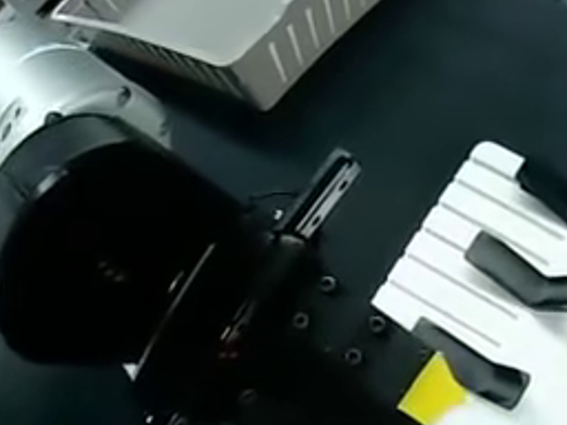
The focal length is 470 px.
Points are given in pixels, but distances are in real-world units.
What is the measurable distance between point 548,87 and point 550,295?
0.179m

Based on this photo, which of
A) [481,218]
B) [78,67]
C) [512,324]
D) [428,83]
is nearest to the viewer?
[78,67]

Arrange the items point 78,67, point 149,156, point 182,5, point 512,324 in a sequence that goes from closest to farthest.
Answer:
point 149,156
point 78,67
point 512,324
point 182,5

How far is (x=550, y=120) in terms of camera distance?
0.294m

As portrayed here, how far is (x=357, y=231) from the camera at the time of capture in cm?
30.5

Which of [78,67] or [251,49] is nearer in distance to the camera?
[78,67]

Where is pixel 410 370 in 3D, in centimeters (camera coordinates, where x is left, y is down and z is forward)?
(-3.6, 4.5, 12.3)

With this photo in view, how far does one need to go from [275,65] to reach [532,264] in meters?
0.234

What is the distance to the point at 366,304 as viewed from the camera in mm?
138

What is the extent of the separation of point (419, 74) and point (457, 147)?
0.252 feet

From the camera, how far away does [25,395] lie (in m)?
0.366

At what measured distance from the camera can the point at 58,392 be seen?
35.0cm

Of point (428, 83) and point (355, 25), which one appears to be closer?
point (428, 83)

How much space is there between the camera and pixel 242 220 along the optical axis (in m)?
0.162

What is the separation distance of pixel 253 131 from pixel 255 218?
0.732 ft

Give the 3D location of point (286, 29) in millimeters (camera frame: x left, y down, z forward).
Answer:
(5, -137, 334)

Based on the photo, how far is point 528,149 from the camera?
29.0 cm

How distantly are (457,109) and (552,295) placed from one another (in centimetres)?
16.2

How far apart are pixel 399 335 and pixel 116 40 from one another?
0.436 meters

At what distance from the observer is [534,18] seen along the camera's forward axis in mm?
342

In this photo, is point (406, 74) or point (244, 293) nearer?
point (244, 293)

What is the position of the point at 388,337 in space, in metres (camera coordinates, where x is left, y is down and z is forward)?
(-0.031, 0.037, 0.131)

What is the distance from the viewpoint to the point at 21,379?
0.374m
